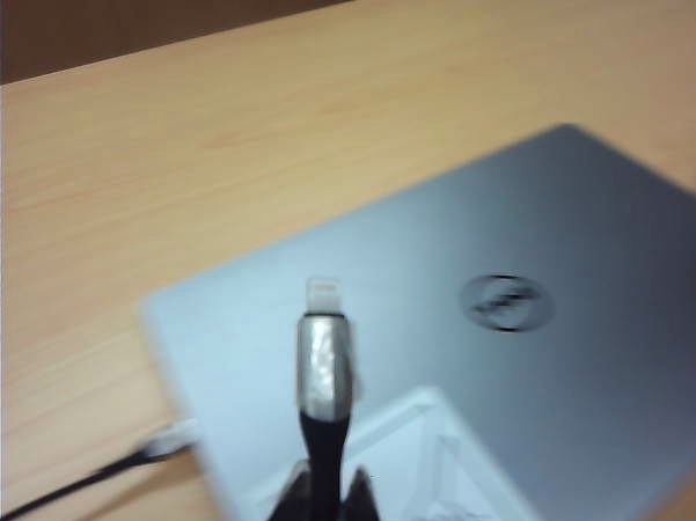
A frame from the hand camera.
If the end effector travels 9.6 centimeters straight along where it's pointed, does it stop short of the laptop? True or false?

true

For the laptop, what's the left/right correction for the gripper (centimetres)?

9.7 centimeters right

